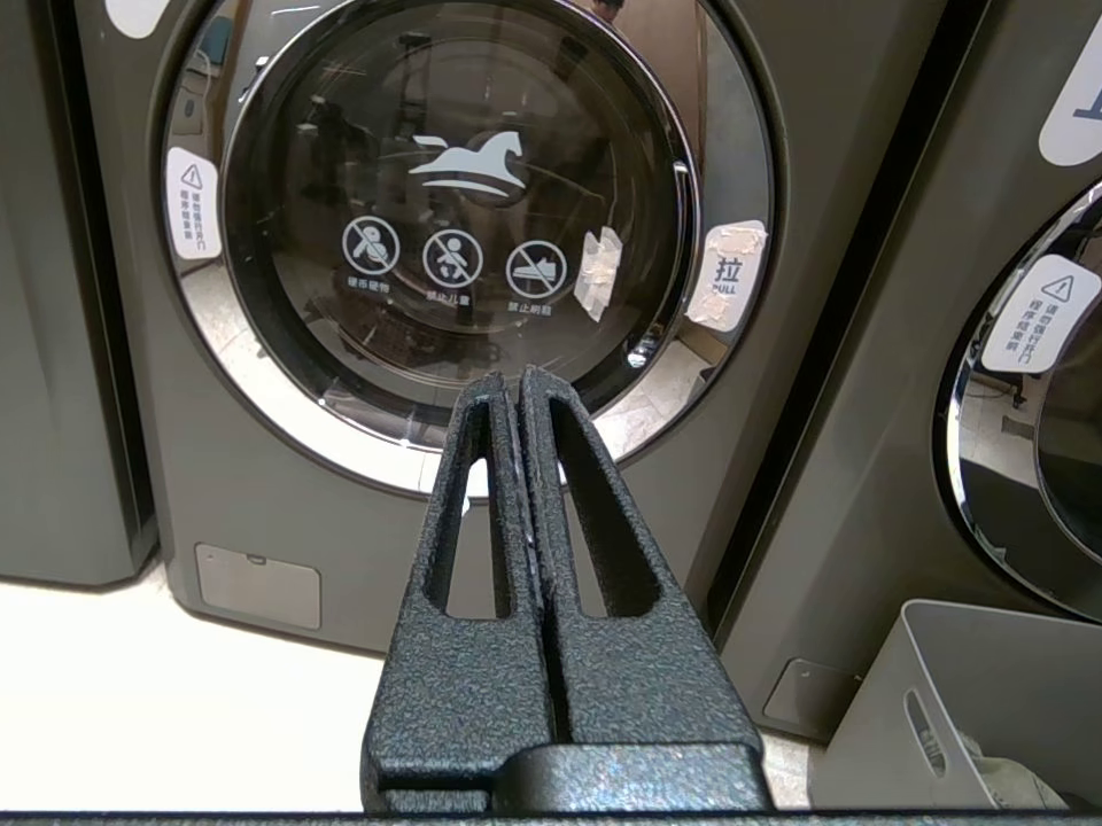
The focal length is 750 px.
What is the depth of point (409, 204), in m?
0.680
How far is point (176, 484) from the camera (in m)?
0.901
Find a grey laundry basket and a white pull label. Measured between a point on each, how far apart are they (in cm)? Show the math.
Grey laundry basket: pixel (1060, 690), depth ≈ 79.9 cm
White pull label: pixel (1054, 294), depth ≈ 61.5 cm
Offset in the image plane ≈ 42.5 cm
Depth offset = 79.9 − 61.5 = 18.4 cm
Distance = √(offset in the image plane² + depth offset²) = √(42.5² + 18.4²) = 46.3 cm
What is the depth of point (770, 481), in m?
0.858
